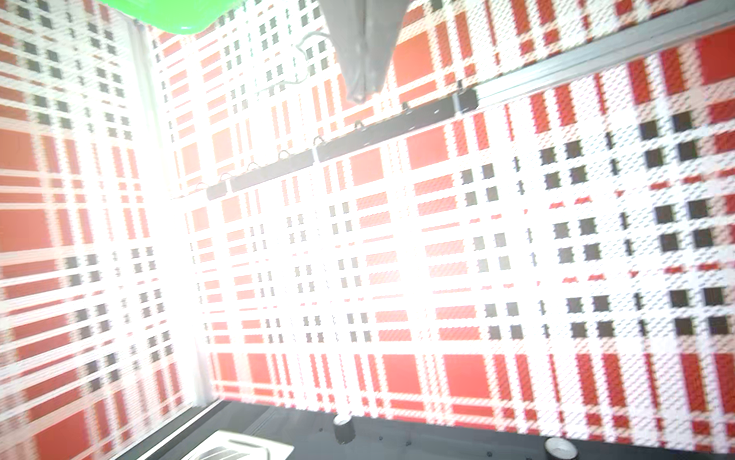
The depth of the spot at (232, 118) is 64.1cm.
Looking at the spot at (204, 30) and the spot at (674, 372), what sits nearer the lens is the spot at (674, 372).
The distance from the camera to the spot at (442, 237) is 45.4cm.
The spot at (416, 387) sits 48.7cm from the camera.
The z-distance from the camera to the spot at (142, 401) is 60.4cm.
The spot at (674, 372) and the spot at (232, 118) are 88.6cm apart.
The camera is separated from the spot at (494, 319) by 42.8cm.
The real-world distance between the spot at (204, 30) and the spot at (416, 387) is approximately 89.9cm.
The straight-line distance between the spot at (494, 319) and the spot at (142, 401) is 77.1cm.
